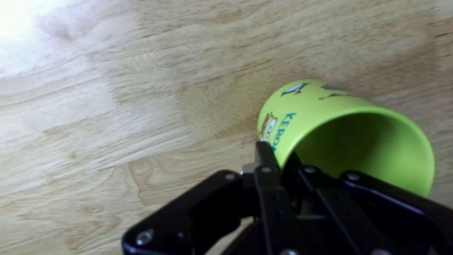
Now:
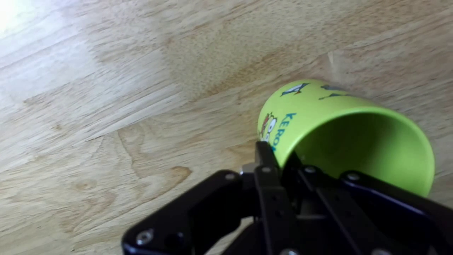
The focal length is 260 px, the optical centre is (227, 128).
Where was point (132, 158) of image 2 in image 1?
[139, 188]
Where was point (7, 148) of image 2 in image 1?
[23, 171]
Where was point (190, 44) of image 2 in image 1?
[203, 93]
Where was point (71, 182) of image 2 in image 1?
[80, 206]
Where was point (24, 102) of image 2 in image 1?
[43, 131]
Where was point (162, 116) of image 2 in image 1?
[171, 153]
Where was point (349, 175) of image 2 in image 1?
on the gripper
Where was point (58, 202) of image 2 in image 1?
[66, 222]
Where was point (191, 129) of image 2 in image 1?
[196, 167]
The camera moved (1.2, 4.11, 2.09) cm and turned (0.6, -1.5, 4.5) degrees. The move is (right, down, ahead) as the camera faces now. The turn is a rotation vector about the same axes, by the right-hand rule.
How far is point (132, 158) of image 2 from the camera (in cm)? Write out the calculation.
In image 1: (139, 188)
Lens distortion: small
With the camera's turn undone = (139, 188) rotated by (-0.6, 1.5, -4.5) degrees = (151, 197)
Shift in y = 197 - 158 = 39 px
Pixels from centre = 197 - 128 = 69 px
Depth = (focal length × move down - pixels from centre × move ahead) / shift = (260 × 4.11 - 69 × 2.09) / 39 = (1068.6 - 144.21) / 39 = 924.39 / 39 = 23.7 cm
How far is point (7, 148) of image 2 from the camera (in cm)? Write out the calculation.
In image 1: (23, 171)
Lens distortion: small
With the camera's turn undone = (23, 171) rotated by (-0.6, 1.5, -4.5) degrees = (37, 188)
Shift in y = 188 - 148 = 40 px
Pixels from centre = 188 - 128 = 60 px
Depth = (focal length × move down - pixels from centre × move ahead) / shift = (260 × 4.11 - 60 × 2.09) / 40 = (1068.6 - 125.4) / 40 = 943.2 / 40 = 23.6 cm
